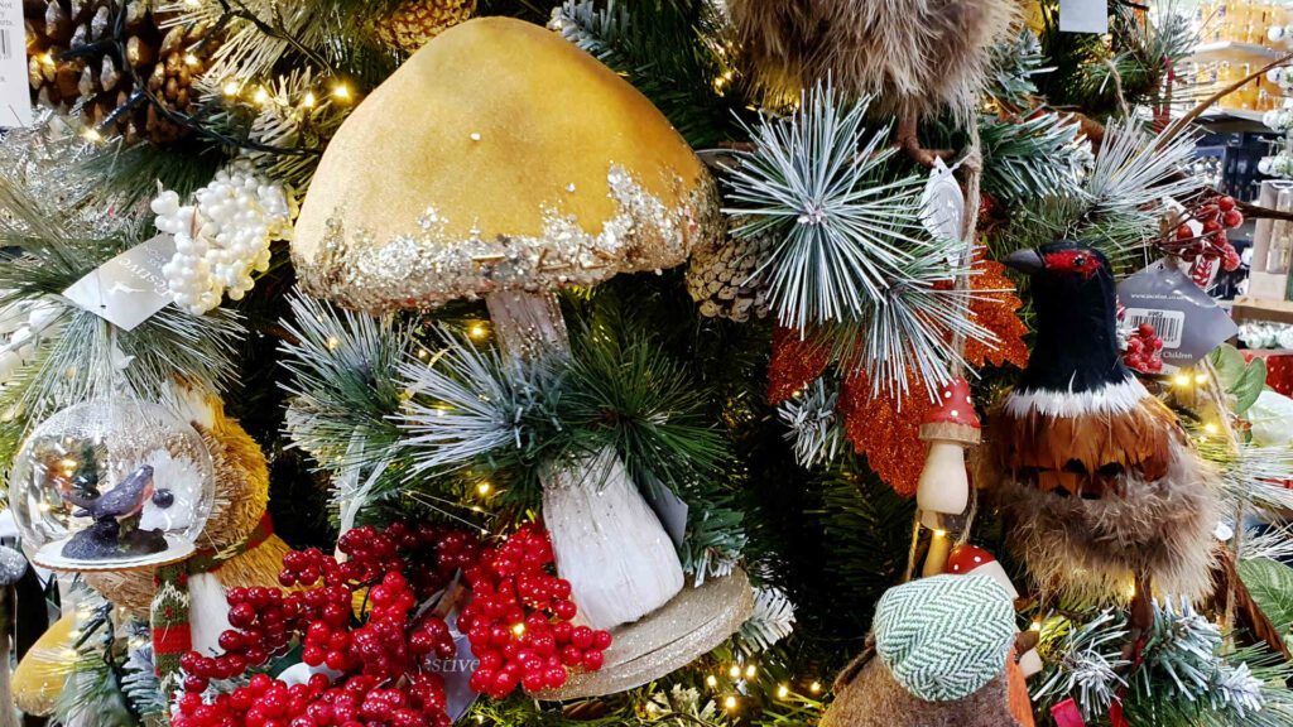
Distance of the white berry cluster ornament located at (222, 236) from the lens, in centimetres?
roughly 57.1 centimetres
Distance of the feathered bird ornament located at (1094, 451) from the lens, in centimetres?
roughly 56.0 centimetres
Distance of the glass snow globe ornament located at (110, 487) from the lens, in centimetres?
roughly 58.8 centimetres
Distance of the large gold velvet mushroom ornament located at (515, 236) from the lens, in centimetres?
roughly 46.1 centimetres
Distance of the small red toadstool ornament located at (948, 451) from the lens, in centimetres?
roughly 53.1 centimetres
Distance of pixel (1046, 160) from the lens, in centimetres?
roughly 59.0 centimetres
